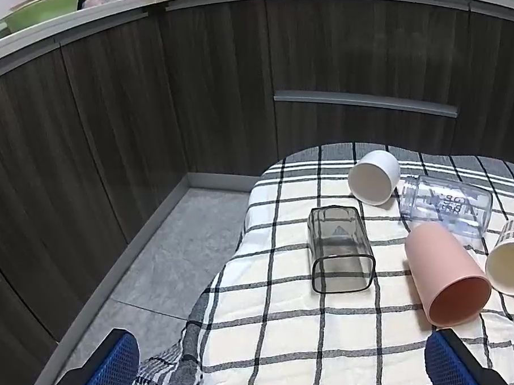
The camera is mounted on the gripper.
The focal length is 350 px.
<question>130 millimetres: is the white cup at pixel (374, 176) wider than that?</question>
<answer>No</answer>
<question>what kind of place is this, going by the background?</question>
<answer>It looks like a kitchen, with dark wood-grain cabinets and a grey tiled floor.</answer>
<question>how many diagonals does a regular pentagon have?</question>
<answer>A regular pentagon has five diagonals.</answer>
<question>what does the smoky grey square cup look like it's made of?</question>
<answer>clear tinted plastic or glass</answer>
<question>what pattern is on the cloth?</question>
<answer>dark grid check on white</answer>
